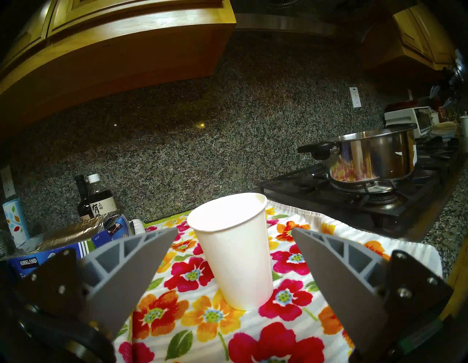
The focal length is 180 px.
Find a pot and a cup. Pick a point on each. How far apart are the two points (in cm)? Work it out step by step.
Pot: pixel (358, 159), depth: about 29.7 cm
Cup: pixel (228, 248), depth: about 14.9 cm
Difference in the image plane: about 24.8 cm
Depth difference = 29.7 - 14.9 = 14.8 cm
Distance = sqrt(difference in the image plane^2 + depth difference^2) = sqrt(24.8^2 + 14.8^2) = 28.9 cm
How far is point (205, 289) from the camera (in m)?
0.22
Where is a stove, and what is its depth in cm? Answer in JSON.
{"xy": [376, 202], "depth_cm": 28.1}
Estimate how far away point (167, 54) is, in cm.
43.8
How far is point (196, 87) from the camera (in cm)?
61.6
